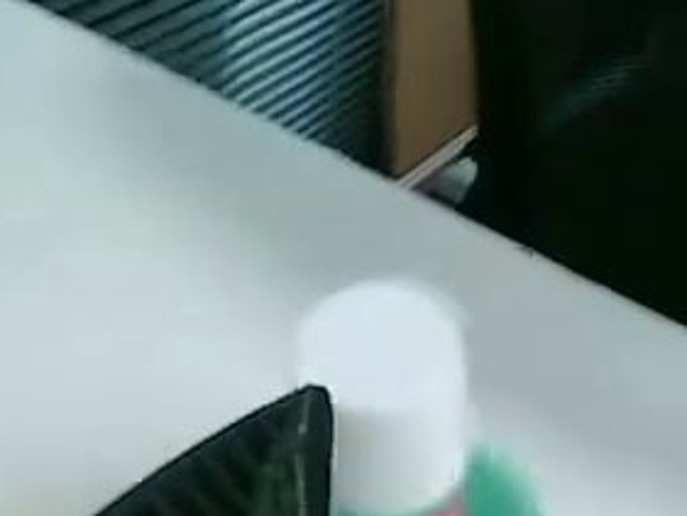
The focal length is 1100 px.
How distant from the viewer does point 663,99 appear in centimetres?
54.7

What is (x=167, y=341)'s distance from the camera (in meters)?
0.479

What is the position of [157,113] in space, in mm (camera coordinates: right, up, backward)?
(-103, 80, -616)

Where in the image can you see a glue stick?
(389, 397)

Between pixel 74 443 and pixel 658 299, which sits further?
pixel 658 299

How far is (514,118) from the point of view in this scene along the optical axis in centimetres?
62.7

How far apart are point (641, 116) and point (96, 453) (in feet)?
1.050

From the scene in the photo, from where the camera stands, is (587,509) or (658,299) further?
(658,299)

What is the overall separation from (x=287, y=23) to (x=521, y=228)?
696 mm

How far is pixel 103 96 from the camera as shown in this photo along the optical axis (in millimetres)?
625

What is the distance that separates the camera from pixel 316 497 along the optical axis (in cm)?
13.2

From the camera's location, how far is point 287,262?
52.6 centimetres

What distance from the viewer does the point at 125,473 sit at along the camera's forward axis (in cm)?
42.4

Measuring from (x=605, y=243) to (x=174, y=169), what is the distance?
251mm

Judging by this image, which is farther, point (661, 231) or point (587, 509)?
point (661, 231)

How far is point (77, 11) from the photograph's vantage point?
102.6 centimetres

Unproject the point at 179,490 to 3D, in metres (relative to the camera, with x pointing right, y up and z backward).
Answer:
(-0.017, -0.024, -0.113)

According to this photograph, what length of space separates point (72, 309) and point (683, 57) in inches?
12.09
